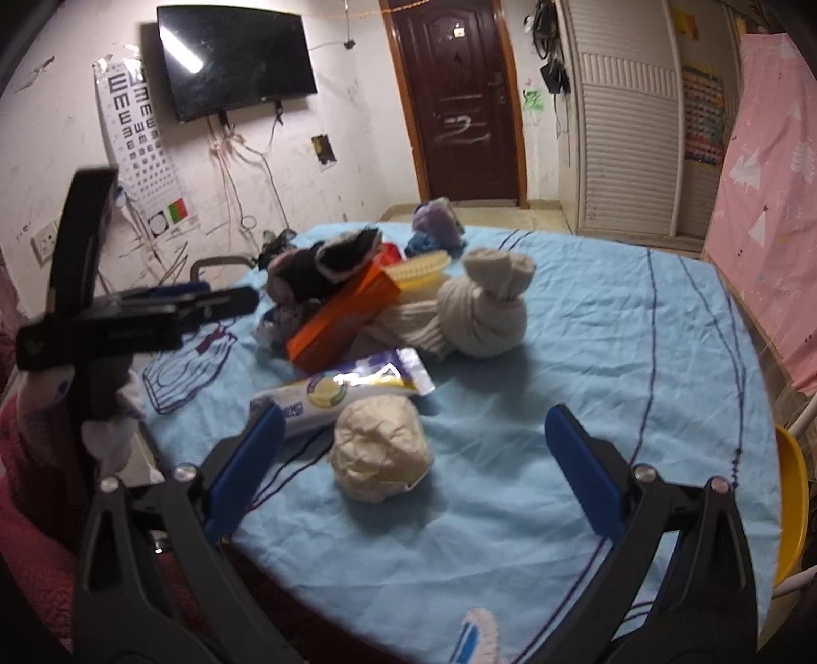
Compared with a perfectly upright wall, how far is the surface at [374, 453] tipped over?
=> roughly 69 degrees
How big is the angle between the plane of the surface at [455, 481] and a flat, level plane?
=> roughly 0 degrees
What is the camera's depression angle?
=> roughly 39 degrees
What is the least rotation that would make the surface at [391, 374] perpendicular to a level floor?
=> roughly 78 degrees
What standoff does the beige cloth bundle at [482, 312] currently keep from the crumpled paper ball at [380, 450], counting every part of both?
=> roughly 4.5 centimetres
